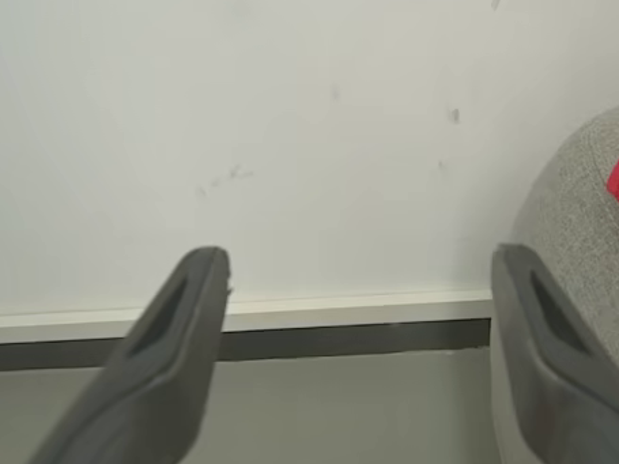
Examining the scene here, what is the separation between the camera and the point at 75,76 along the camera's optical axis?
0.508 metres

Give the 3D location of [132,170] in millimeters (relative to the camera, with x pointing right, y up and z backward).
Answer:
(-142, 49, -551)

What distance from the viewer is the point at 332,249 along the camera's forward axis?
0.581 meters

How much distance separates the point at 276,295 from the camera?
2.017 ft

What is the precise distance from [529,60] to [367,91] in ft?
0.397

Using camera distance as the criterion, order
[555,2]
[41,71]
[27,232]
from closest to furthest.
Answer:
[555,2]
[41,71]
[27,232]

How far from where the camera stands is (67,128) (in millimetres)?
532

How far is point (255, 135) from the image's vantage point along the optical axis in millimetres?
523

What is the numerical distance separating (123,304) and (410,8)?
14.72 inches

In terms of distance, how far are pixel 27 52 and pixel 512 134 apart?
0.364m

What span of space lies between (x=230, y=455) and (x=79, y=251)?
8.77 inches

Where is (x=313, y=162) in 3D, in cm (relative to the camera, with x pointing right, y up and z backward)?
(0.4, 5.6, -53.3)

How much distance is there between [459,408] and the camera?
583 mm

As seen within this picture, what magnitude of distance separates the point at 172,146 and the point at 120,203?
0.074m

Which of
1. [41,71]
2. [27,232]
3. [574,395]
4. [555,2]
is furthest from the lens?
[27,232]

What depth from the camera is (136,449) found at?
3.01 inches

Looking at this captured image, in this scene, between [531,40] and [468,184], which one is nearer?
[531,40]

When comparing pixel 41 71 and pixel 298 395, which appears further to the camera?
pixel 298 395

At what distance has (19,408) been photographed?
2.142 ft

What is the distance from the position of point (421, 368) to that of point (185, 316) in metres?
0.561

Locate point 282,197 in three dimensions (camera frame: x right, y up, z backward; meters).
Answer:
(-0.022, 0.028, -0.553)

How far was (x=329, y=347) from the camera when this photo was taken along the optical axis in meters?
0.645

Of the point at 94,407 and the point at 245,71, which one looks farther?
the point at 245,71
